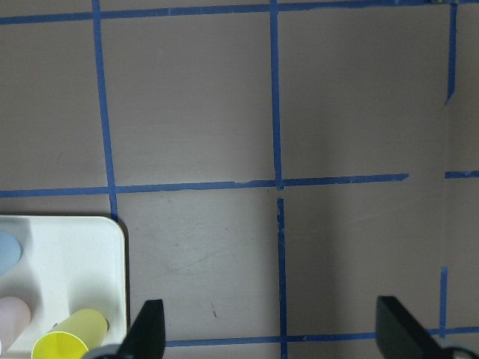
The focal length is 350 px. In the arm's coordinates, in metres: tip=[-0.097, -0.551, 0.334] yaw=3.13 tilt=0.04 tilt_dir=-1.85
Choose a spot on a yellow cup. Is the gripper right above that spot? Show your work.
Yellow cup: at (80, 333)
Where the gripper would land: (250, 202)
Error right in the image ≈ -0.224 m
Error up in the image ≈ -0.158 m
Image right, in the arm's axes = (cos(yaw), sin(yaw)) = (cos(3.13), sin(3.13)) = (-1.000, 0.012)
Image up, in the arm's axes = (-sin(yaw), cos(yaw)) = (-0.012, -1.000)
Move = error right · image right + error up · image up = -0.224 · (-1.000, 0.012) + (-0.158) · (-0.012, -1.000) = (0.226, 0.155) m
Goal = tip + move = (-0.097, -0.551) + (0.226, 0.155) = (0.129, -0.396) m
Length of the move = √(0.226² + 0.155²) = 0.274 m
Lined up (within 0.02 m)? 0.274 ≥ 0.02, so no
